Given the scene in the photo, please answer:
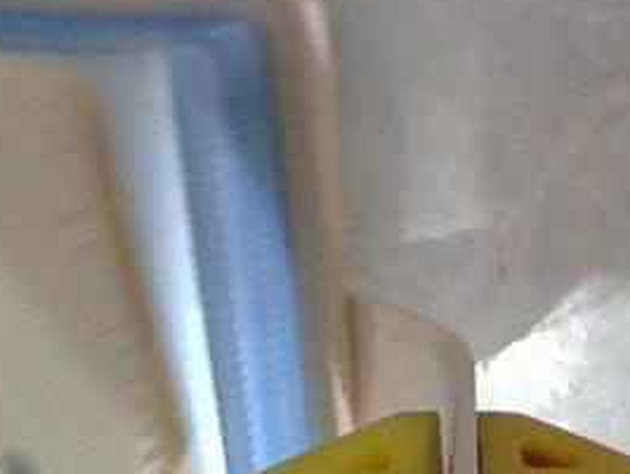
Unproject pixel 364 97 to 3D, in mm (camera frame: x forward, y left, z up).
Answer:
(113, -6, 17)

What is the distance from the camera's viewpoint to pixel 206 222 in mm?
116

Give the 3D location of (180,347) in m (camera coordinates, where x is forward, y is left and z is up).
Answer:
(0.124, 0.017, -0.014)

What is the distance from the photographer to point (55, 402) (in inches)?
5.55

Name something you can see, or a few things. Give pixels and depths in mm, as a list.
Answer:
- card holder (55, 258): 126 mm

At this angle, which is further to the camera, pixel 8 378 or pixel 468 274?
pixel 8 378

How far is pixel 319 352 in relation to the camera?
12.6cm

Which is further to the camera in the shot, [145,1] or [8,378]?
[8,378]

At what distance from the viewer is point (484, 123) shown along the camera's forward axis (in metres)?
0.108

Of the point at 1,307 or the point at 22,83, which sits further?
the point at 1,307

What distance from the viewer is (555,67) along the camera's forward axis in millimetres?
101

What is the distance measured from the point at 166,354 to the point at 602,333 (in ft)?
0.182

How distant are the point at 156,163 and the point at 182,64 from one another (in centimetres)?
1.3

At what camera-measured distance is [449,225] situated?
0.115m

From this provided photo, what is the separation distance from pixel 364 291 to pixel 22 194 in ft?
0.149

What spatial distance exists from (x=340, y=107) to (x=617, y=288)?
1.59 inches

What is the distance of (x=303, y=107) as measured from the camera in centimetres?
11.4

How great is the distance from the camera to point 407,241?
0.390 feet
